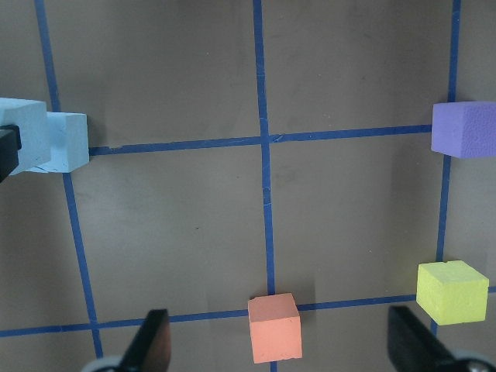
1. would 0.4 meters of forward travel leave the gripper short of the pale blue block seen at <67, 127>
nope
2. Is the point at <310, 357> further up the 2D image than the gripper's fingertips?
nope
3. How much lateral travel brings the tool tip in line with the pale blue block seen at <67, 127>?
0.203 meters left
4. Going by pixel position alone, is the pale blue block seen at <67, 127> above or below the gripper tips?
above
